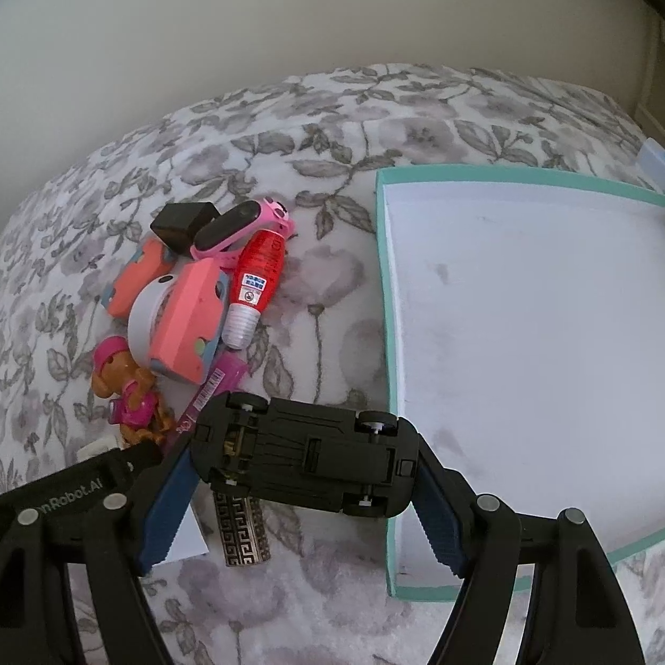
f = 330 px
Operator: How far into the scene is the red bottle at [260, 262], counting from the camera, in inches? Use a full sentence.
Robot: Measured from the camera, the red bottle at [260, 262] is 7.5in away.
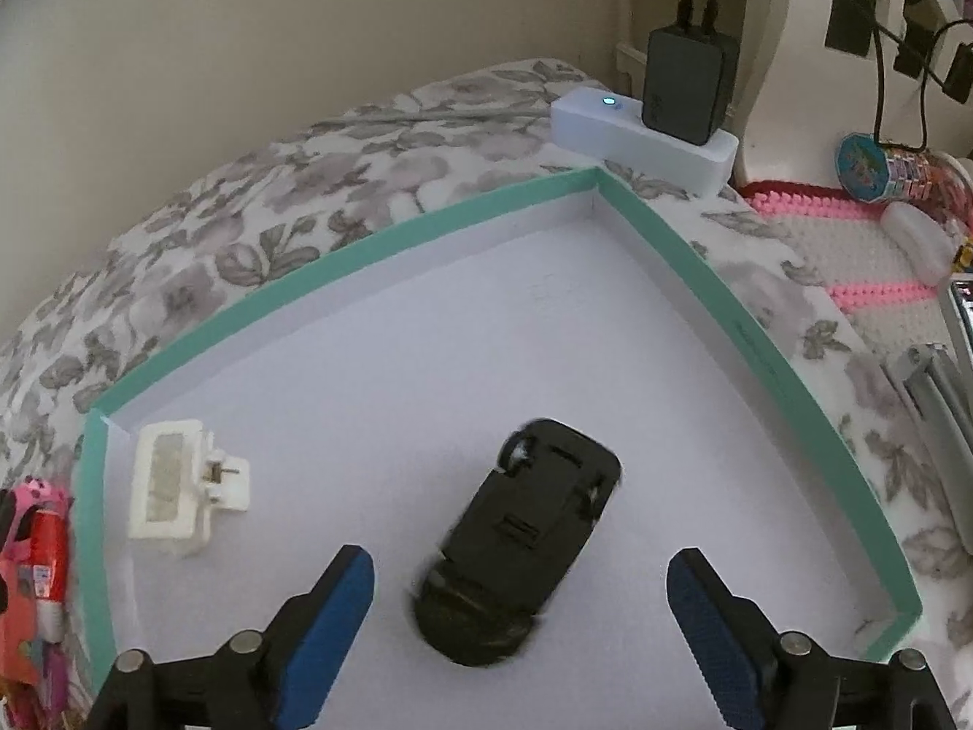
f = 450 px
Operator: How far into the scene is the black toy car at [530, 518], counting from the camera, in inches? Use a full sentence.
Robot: Measured from the camera, the black toy car at [530, 518] is 4.7in away.
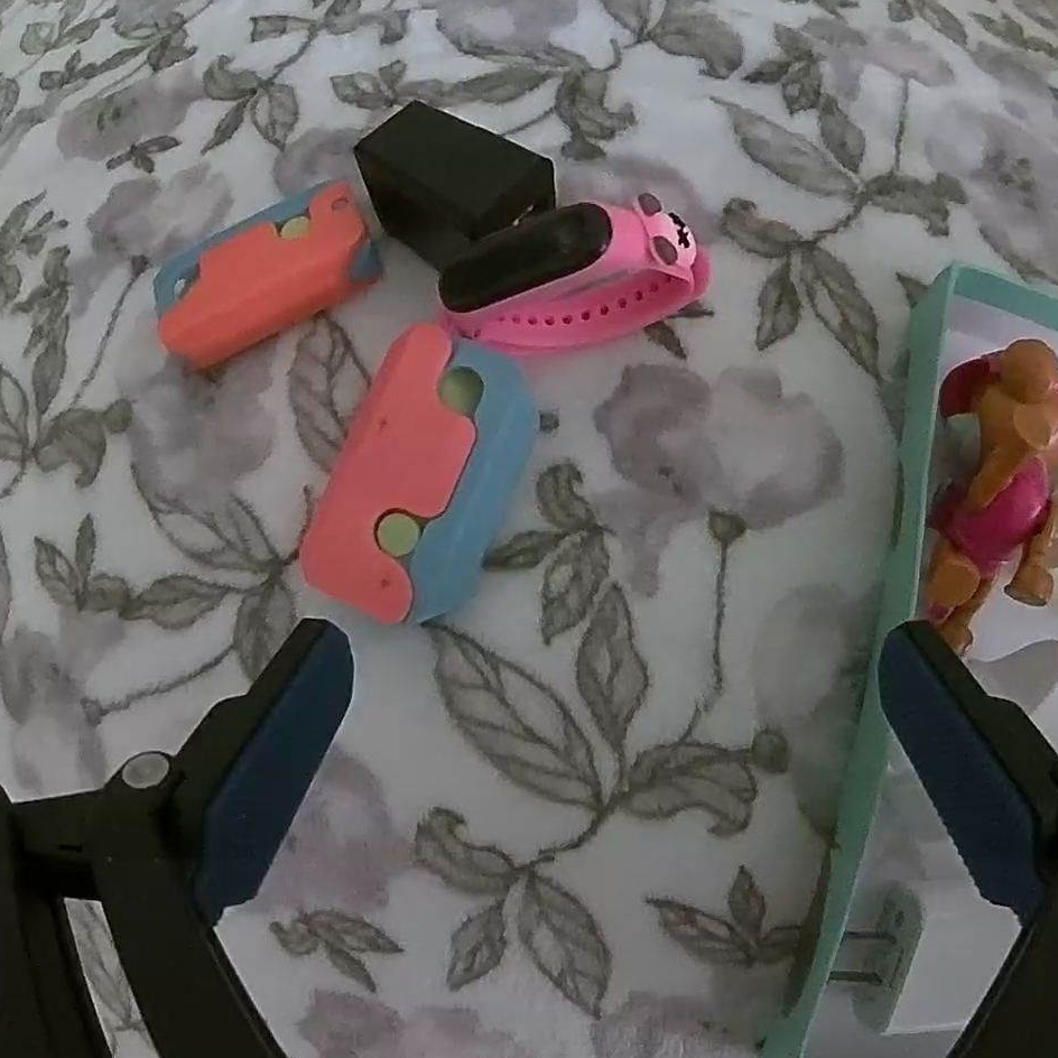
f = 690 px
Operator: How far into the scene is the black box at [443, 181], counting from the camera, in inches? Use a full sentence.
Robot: Measured from the camera, the black box at [443, 181] is 6.3in away.
